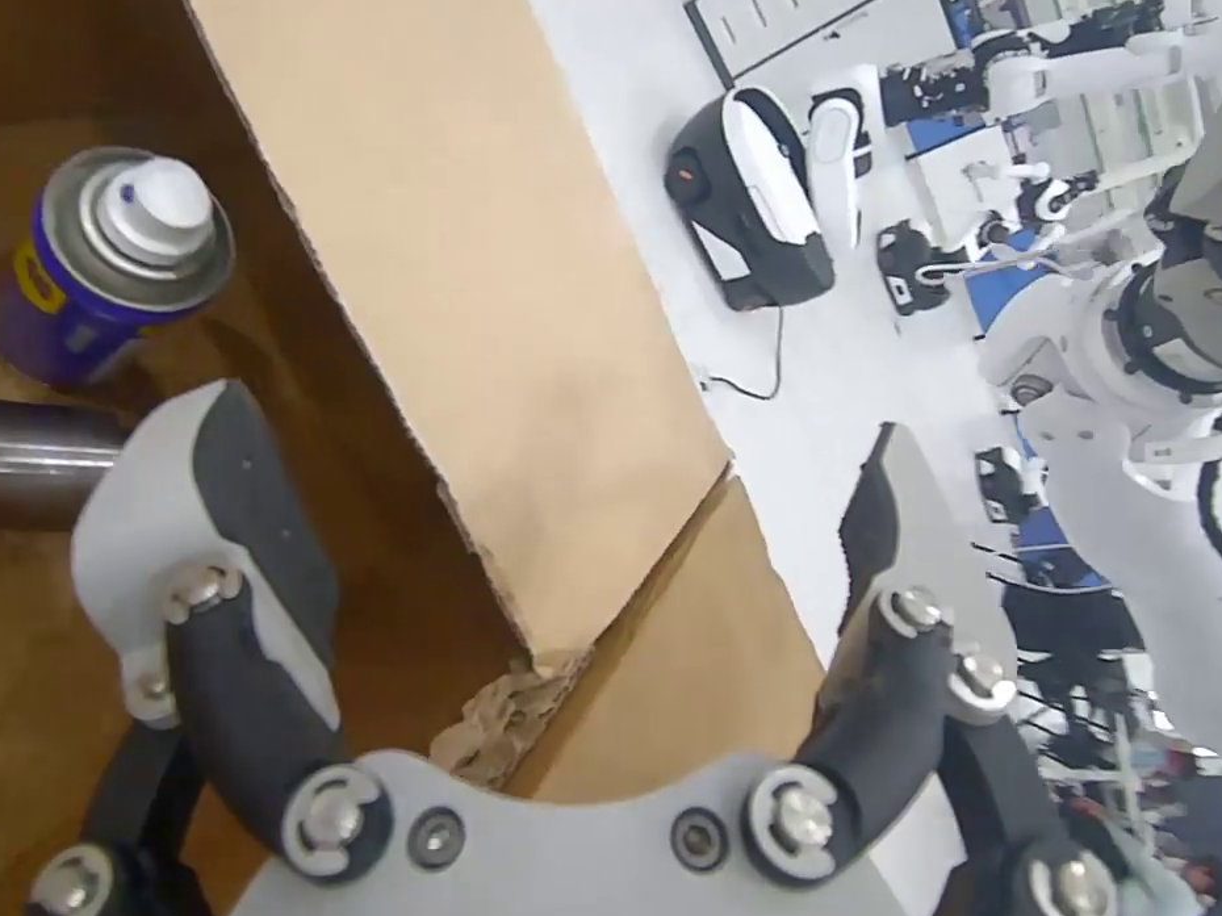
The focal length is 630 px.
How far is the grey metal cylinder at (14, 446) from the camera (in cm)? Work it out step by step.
True size ≈ 3.8 cm
Edges: (9, 529), (18, 401)
Apparent size = √((18 - 9)² + (529 - 401)²) = 128 px
Depth = focal length × true size / apparent size = 630 × 3.8 / 128 = 18.7 cm
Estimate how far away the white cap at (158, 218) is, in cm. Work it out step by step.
True size ≈ 2.6 cm
Edges: (132, 166), (179, 259)
Apparent size = √((179 - 132)² + (259 - 166)²) = 104 px
Depth = focal length × true size / apparent size = 630 × 2.6 / 104 = 15.8 cm
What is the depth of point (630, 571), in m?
0.18
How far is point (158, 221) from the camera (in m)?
0.16
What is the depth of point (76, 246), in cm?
16.0
